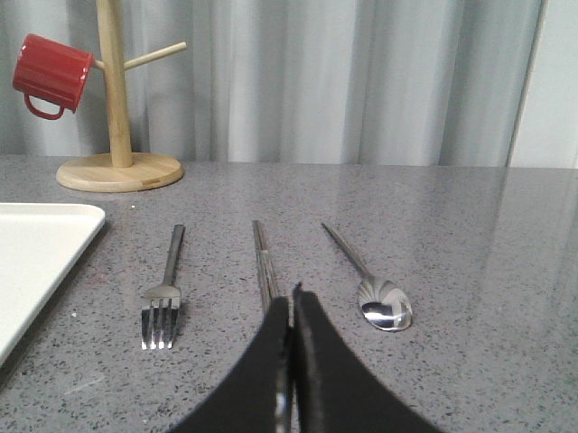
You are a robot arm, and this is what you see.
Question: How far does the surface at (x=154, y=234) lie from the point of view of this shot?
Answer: 41.3 cm

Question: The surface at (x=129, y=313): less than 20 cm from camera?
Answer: no

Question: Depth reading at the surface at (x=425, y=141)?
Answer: 69.1 cm

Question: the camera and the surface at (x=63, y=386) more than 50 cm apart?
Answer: no

